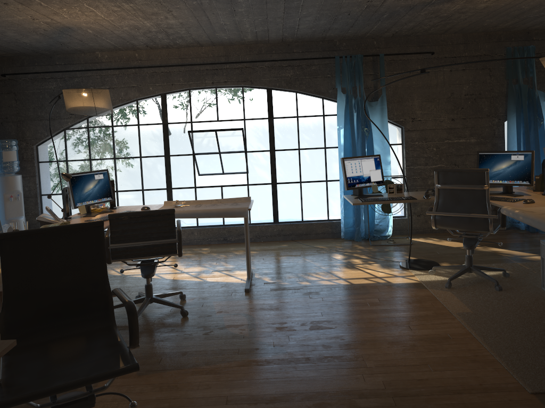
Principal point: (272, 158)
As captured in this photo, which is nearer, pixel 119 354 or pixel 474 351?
pixel 119 354

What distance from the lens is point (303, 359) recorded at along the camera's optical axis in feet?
9.37

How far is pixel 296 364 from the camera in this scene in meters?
2.80

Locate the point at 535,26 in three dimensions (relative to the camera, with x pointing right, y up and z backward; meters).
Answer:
(3.18, 1.60, -5.70)

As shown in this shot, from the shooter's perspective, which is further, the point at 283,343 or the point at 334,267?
the point at 334,267

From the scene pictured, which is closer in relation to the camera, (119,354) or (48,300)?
(119,354)

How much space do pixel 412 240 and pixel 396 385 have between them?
333 centimetres

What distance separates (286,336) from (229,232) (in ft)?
9.55

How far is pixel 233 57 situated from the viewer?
5.91m

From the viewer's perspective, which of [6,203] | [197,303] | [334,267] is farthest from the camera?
[6,203]

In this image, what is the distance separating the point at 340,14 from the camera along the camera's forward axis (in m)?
4.59

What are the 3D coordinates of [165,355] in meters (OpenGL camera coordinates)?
(-0.69, -1.26, -3.01)

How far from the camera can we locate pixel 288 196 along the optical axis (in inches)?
676

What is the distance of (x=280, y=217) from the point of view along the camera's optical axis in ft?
55.4

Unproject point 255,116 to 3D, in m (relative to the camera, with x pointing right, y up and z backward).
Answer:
(-0.70, 1.75, -19.60)

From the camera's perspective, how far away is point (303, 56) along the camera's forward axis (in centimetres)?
590

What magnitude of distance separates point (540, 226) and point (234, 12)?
3027 millimetres

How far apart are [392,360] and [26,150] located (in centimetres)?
517

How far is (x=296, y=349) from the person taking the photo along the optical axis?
299 centimetres

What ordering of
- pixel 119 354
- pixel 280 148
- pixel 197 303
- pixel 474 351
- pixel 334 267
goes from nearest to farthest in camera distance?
pixel 119 354 < pixel 474 351 < pixel 197 303 < pixel 334 267 < pixel 280 148

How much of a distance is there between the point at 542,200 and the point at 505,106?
2.49 meters

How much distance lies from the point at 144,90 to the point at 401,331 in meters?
4.24

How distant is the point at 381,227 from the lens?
231 inches
